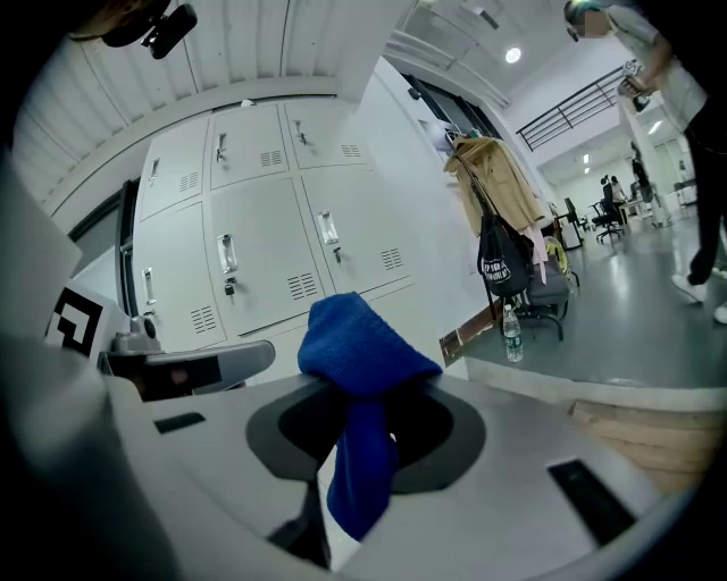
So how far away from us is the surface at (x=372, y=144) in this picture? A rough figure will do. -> 119 cm
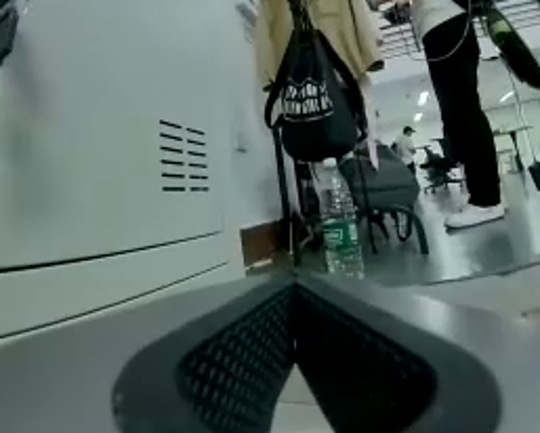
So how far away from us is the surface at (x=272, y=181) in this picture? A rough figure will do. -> 164 cm
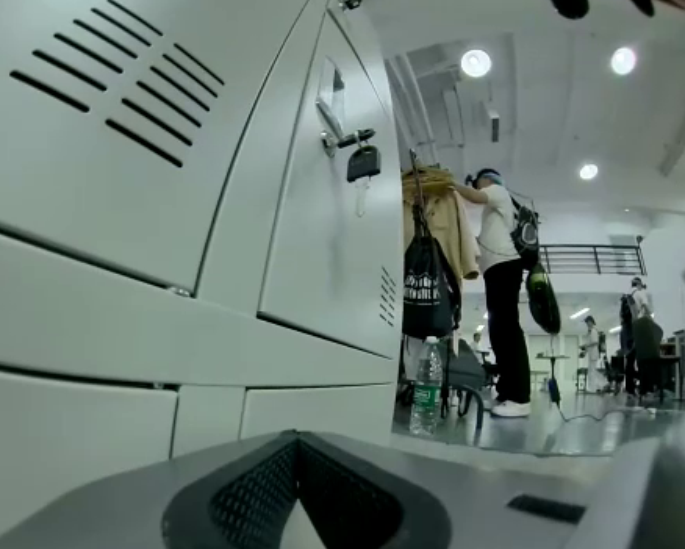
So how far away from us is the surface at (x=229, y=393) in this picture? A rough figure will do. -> 8 cm
